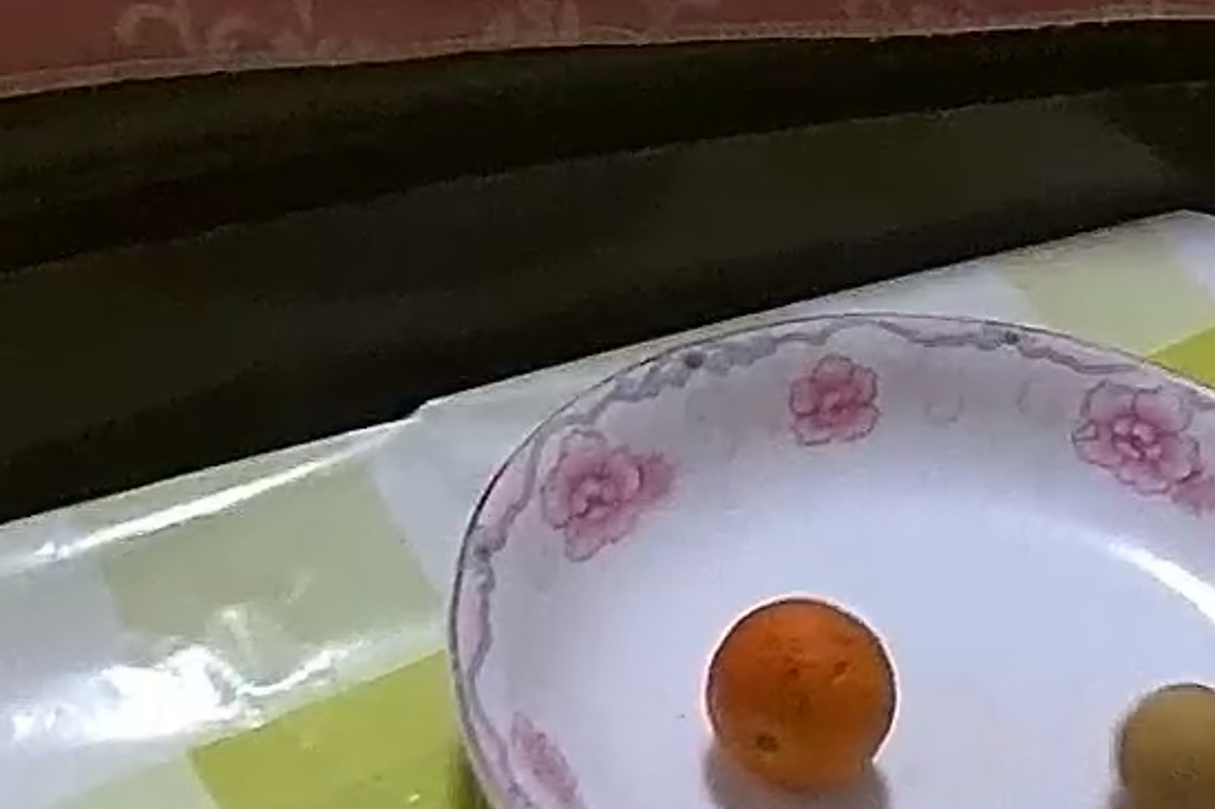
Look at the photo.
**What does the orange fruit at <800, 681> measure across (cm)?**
3.0 cm.

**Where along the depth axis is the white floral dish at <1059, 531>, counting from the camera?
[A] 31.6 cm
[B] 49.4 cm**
A

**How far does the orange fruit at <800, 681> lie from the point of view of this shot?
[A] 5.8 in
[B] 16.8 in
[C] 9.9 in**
C

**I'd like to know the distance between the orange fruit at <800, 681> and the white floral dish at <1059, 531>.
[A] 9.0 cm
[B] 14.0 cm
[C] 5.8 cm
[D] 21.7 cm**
A

